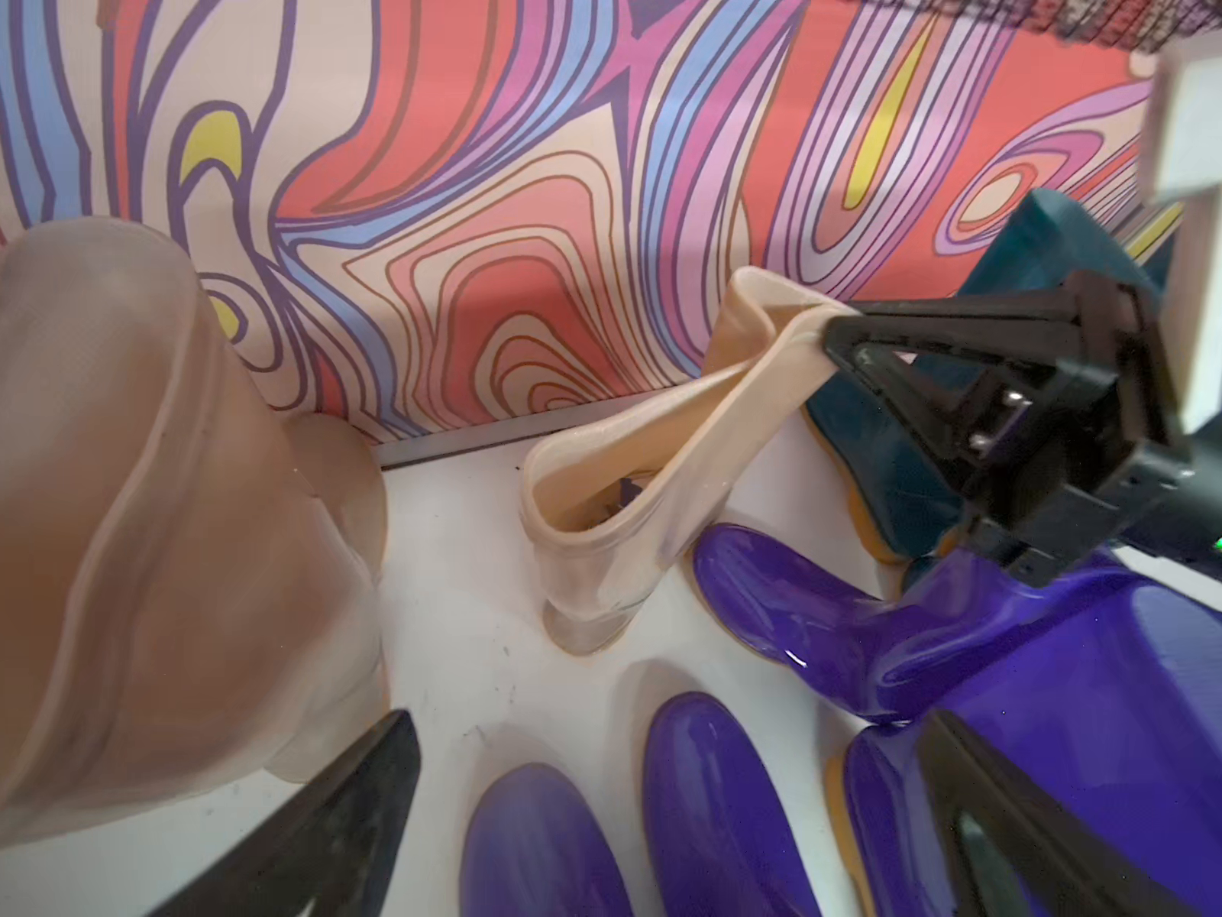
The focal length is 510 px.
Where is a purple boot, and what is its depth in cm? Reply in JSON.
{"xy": [539, 867], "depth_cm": 28.2}
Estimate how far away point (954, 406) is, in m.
0.211
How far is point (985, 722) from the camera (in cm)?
25.3
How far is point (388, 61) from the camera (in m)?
0.254
